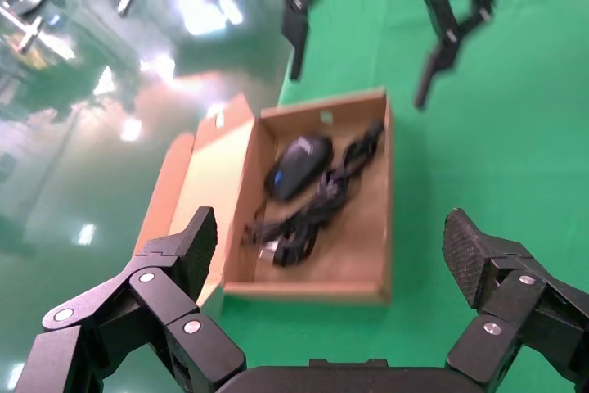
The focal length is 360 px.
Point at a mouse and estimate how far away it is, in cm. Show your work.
Pixel: (298, 164)
Opposite edges: (269, 194), (326, 136)
Size in pixels = √((326 - 269)² + (194 - 136)²) = 81 px
Real size ≈ 10.5 cm
Depth = focal length × real size / size in pixels = 360 × 10.5 / 81 = 46.7 cm
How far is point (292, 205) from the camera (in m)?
0.455
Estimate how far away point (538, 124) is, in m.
0.378
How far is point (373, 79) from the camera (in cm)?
49.3
